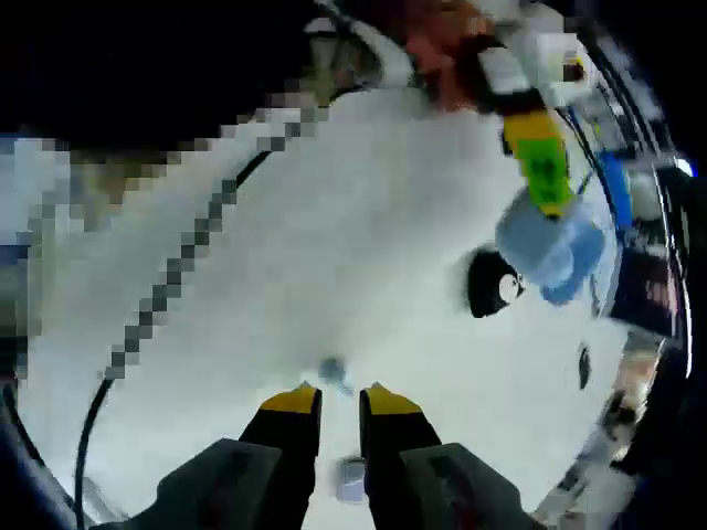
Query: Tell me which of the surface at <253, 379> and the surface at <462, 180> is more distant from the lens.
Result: the surface at <462, 180>
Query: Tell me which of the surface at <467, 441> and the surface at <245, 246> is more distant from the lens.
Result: the surface at <467, 441>
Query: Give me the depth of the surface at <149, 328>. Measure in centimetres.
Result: 10.5 centimetres
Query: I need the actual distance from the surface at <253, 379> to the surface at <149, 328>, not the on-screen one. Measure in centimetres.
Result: 7.5 centimetres
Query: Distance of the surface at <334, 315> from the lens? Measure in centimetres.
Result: 13.0 centimetres
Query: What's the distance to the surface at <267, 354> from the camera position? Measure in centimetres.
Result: 12.1 centimetres
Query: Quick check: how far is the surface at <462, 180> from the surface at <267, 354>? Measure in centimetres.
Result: 18.3 centimetres
